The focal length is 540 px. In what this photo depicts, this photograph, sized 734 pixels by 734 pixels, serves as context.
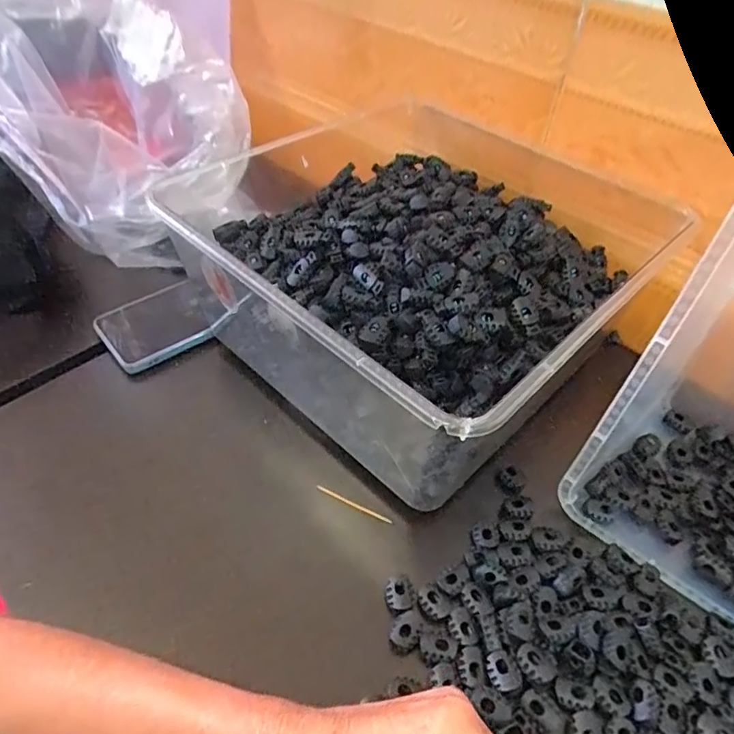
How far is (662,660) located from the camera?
0.311 metres

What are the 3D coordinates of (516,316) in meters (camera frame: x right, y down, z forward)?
(0.100, -0.034, 0.359)

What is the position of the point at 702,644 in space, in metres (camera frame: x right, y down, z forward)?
(0.200, 0.166, 0.319)

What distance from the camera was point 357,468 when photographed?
0.401 metres

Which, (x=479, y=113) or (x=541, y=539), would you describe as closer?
(x=541, y=539)

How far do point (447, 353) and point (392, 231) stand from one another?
105 millimetres

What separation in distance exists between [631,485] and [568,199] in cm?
25.4

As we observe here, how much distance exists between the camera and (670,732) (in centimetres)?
28.7

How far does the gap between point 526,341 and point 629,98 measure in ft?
0.737

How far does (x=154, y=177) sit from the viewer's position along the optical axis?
41.2 centimetres

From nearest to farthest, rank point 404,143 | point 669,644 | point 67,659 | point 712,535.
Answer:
point 67,659
point 669,644
point 712,535
point 404,143

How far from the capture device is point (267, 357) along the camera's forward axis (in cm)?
40.8

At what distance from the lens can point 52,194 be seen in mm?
420

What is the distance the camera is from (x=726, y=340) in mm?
411

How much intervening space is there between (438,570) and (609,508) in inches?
5.14

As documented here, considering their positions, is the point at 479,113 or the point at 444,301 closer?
the point at 444,301

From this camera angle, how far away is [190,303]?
569 millimetres

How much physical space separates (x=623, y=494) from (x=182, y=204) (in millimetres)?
401

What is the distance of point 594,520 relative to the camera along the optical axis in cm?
37.1

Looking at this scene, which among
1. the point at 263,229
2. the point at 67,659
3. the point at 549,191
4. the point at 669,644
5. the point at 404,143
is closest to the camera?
the point at 67,659

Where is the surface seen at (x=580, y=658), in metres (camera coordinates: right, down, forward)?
(0.121, 0.166, 0.305)

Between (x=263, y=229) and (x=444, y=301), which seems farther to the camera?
(x=263, y=229)

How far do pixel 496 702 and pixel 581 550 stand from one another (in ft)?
0.389
